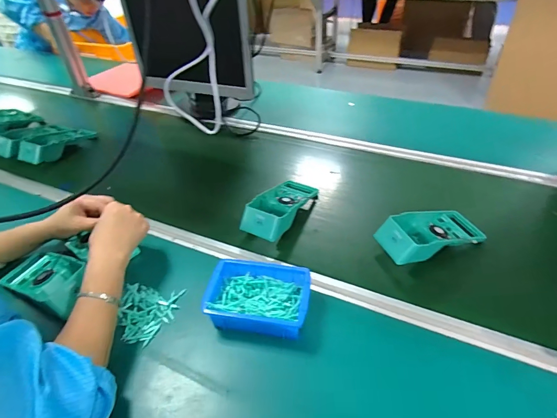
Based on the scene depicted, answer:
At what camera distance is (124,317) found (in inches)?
21.38

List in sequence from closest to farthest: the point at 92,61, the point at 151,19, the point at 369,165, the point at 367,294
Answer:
the point at 367,294 < the point at 369,165 < the point at 151,19 < the point at 92,61

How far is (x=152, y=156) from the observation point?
2.989 ft

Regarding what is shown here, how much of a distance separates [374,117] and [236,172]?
50.1 cm

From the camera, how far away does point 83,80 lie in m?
1.116

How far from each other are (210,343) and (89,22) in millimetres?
1597

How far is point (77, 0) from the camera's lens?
147.2 cm

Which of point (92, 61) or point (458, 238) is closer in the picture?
point (458, 238)

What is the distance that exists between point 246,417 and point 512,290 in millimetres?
442

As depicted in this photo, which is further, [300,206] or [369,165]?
[369,165]

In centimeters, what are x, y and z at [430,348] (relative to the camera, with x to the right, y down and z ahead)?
(21.2, 19.4, 49.2)

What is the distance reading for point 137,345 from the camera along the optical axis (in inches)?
20.05

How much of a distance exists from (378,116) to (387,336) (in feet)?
2.479

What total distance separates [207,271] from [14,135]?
648 mm

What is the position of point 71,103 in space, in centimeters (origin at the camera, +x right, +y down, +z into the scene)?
(-70.3, -35.6, 119.5)

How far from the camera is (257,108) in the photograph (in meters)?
1.150

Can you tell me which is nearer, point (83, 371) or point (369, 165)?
point (83, 371)

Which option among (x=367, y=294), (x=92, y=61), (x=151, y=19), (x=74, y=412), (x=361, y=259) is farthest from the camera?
(x=92, y=61)

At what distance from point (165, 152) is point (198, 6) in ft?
1.990

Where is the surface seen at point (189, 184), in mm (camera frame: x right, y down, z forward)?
(-208, -57, 821)

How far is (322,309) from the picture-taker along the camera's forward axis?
533 mm

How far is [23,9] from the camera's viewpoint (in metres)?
1.275

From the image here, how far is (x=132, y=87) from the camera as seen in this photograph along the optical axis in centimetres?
111.7
